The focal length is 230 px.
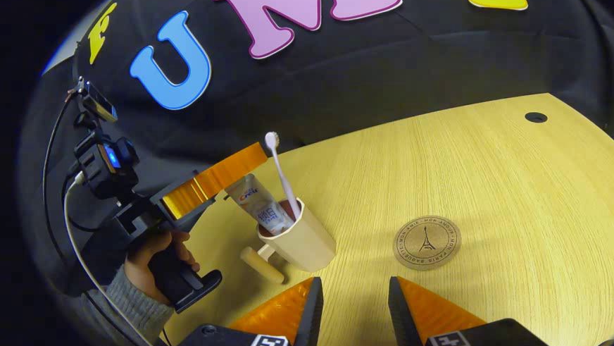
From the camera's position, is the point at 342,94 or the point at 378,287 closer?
the point at 378,287

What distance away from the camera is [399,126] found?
1.773 feet

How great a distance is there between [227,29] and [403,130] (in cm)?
53.5

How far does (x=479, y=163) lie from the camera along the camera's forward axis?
0.30m

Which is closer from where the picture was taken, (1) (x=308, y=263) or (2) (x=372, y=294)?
(2) (x=372, y=294)

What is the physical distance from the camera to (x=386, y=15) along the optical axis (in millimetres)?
346

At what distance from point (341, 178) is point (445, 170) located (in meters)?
0.22

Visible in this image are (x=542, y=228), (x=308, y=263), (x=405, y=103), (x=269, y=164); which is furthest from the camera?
(x=269, y=164)

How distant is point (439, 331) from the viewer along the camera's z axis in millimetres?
63

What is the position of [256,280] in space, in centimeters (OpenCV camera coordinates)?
(-9.8, 21.2, 35.3)

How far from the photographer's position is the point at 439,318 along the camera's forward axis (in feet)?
0.24

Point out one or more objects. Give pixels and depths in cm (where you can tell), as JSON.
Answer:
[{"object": "white toothbrush", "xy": [282, 173]}, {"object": "toothpaste tube", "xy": [255, 203], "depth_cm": 28.7}, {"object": "round coaster", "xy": [427, 242], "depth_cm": 24.8}, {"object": "cream cup", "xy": [300, 241], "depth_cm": 28.1}, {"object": "wooden desktop", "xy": [531, 219], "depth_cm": 17.1}]

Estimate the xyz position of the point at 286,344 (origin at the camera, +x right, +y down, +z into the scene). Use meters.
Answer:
(-0.013, 0.077, 0.067)

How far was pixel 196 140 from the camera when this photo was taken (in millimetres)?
719

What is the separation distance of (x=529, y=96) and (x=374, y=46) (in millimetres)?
444

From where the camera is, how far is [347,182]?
45.6 centimetres

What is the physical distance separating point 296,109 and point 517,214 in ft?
1.85

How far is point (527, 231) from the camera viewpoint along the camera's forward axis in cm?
16.6
